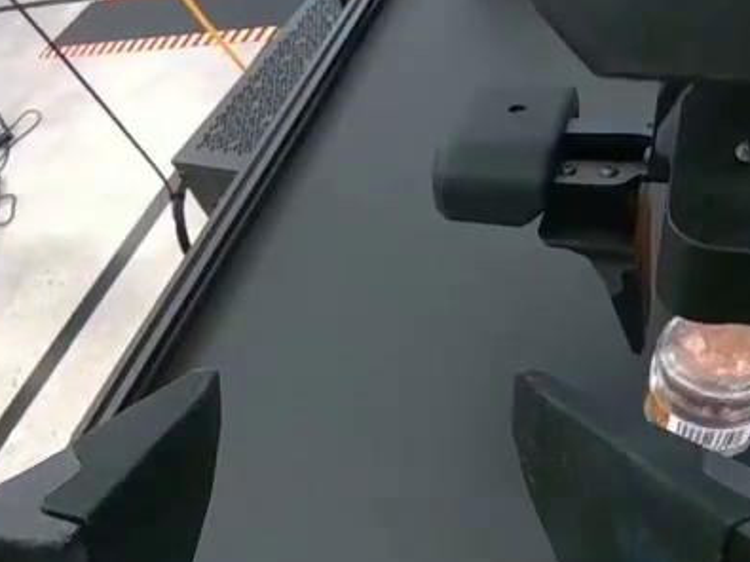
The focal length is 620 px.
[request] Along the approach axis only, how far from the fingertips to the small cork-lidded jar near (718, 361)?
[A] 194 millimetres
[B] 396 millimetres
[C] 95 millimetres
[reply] C
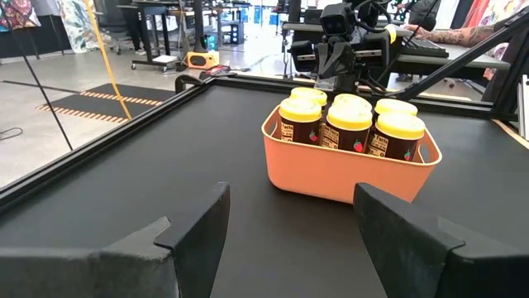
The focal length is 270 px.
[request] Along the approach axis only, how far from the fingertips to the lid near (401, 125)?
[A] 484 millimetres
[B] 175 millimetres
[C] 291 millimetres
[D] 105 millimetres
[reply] B
